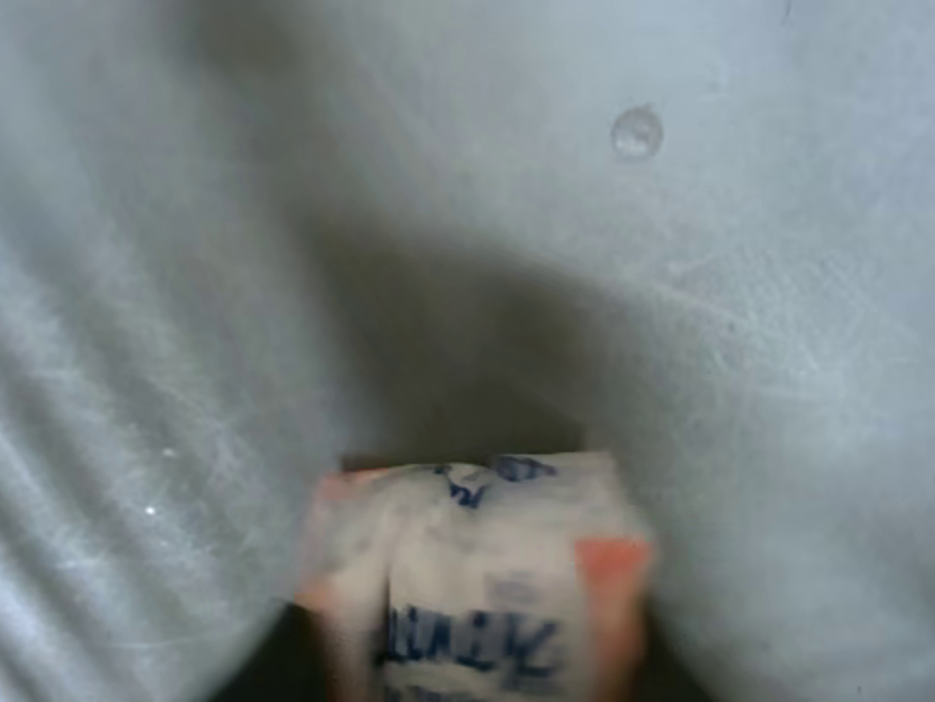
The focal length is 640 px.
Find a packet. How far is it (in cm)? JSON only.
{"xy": [470, 566], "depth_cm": 8.1}
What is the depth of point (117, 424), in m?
0.107
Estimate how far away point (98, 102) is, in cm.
9.4
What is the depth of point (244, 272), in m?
0.100
